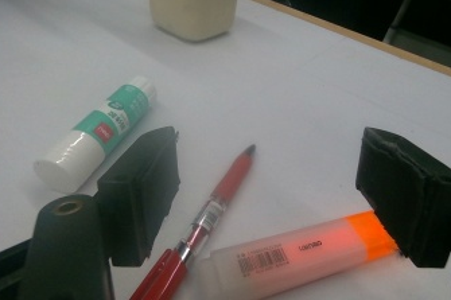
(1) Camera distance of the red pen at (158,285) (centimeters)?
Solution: Approximately 12.8 centimeters.
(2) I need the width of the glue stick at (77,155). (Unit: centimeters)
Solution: Approximately 2.4 centimeters.
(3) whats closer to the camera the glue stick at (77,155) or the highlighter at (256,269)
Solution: The highlighter.
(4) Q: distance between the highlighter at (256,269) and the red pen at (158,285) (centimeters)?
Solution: Approximately 4.4 centimeters.
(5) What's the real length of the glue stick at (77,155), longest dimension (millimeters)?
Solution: Approximately 95 millimeters.
